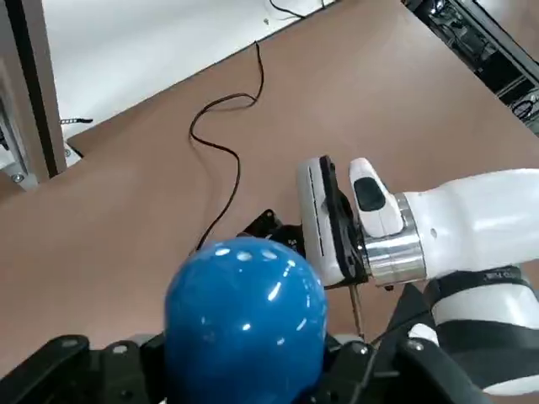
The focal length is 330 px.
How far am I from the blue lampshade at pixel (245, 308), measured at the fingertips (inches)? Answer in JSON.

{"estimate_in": 2.3}

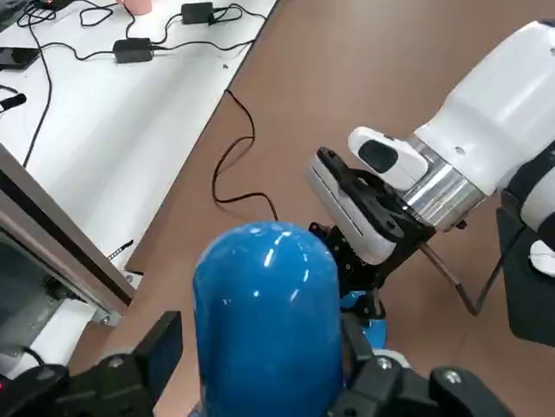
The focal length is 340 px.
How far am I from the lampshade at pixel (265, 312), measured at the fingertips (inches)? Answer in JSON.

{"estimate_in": 1.8}

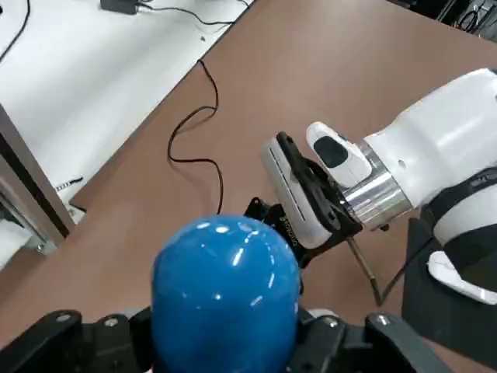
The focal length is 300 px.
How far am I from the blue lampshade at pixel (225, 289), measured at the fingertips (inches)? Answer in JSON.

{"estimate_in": 2.4}

